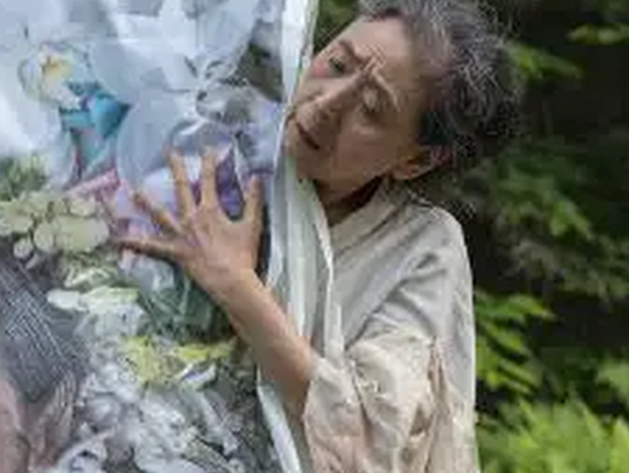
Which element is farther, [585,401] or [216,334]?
[585,401]

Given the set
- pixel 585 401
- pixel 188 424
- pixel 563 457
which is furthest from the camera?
pixel 585 401

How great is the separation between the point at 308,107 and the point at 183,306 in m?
0.29

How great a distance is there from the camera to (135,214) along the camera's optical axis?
290 centimetres

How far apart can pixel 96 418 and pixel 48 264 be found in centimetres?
19

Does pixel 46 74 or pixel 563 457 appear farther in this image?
pixel 563 457

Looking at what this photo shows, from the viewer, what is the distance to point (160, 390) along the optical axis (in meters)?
2.90

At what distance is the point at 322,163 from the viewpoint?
3.00 m

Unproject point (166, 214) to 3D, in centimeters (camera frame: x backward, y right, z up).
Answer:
(-289, -17, 3)

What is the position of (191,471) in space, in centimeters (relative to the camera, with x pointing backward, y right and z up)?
(-289, -14, -27)

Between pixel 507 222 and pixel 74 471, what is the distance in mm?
6003

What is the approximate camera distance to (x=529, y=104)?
10.0m

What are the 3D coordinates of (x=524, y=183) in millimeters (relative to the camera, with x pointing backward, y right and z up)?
(-8728, 735, 186)

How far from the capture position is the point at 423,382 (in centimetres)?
304

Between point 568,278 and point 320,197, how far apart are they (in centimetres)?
600

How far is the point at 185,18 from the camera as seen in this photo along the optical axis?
2.90 meters

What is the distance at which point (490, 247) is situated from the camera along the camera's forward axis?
9452 millimetres

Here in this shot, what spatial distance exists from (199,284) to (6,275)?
0.76ft

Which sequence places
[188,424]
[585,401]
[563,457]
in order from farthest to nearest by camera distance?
1. [585,401]
2. [563,457]
3. [188,424]

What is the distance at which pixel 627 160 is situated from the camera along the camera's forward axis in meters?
9.86

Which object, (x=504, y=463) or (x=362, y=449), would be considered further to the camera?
(x=504, y=463)

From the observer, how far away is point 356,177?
3051mm

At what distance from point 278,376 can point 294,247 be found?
163 millimetres
